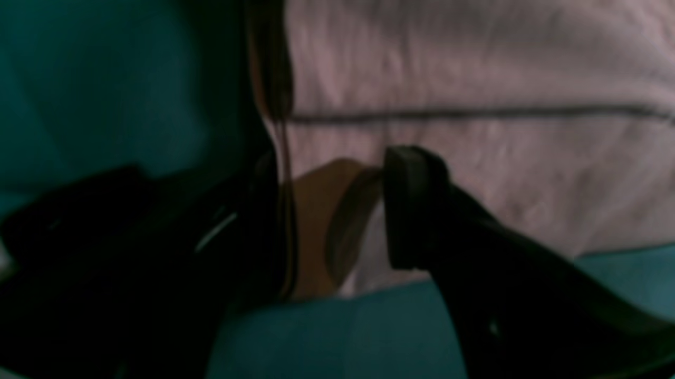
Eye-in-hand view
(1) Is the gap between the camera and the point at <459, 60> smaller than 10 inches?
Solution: Yes
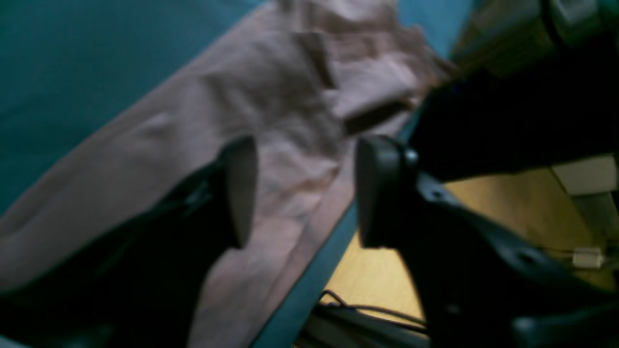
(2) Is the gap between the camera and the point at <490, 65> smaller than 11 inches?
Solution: No
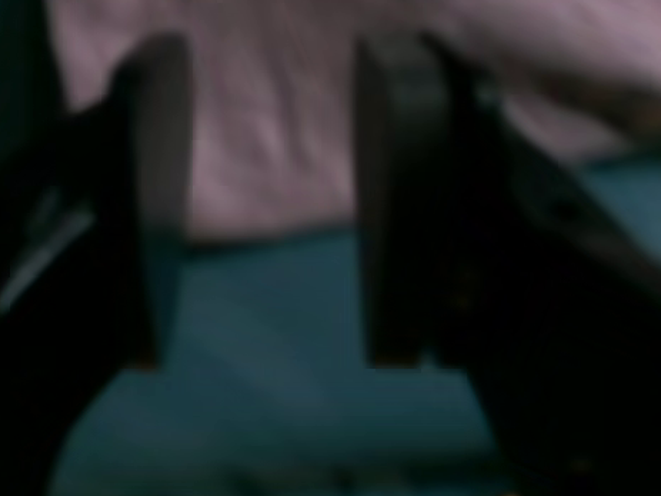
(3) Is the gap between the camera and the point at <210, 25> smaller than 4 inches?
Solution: No
